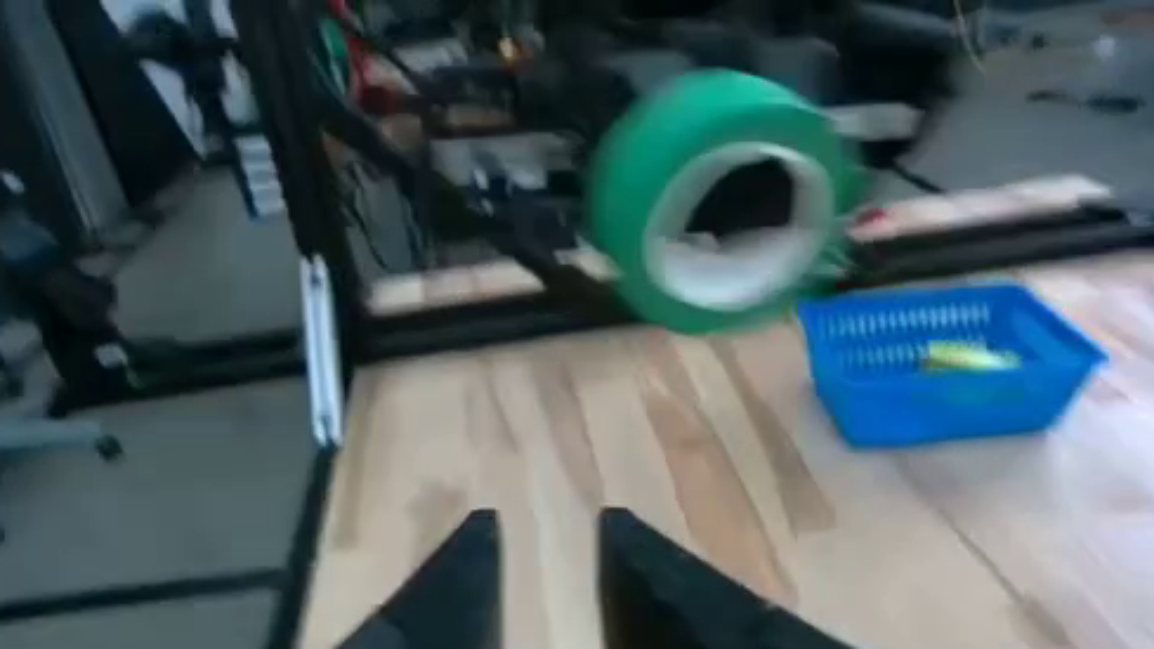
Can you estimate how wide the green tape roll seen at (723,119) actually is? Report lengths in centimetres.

7.0

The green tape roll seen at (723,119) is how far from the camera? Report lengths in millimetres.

205

